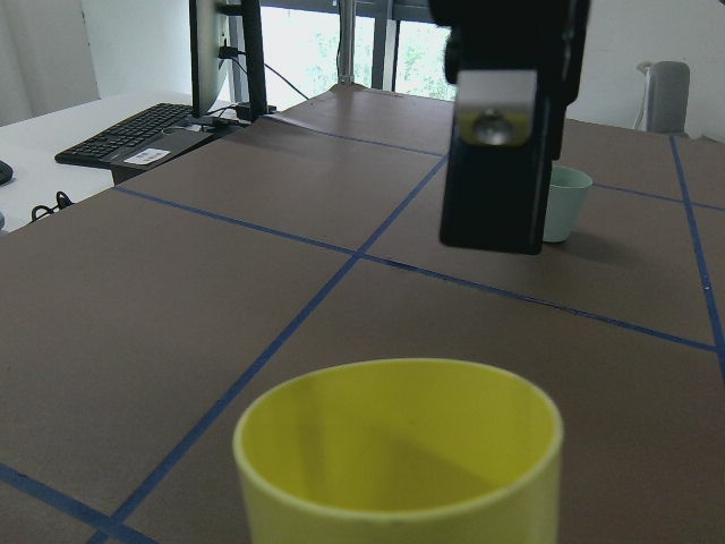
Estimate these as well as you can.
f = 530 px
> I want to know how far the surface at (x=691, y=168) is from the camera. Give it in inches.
About 38.6 inches
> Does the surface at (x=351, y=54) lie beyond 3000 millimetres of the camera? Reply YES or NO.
NO
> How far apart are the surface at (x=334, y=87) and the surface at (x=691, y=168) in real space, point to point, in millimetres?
About 821 millimetres
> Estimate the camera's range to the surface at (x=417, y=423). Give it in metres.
About 0.158 metres
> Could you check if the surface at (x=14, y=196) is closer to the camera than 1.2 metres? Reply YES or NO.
YES
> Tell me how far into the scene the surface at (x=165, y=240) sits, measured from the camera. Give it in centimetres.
About 65.0 centimetres
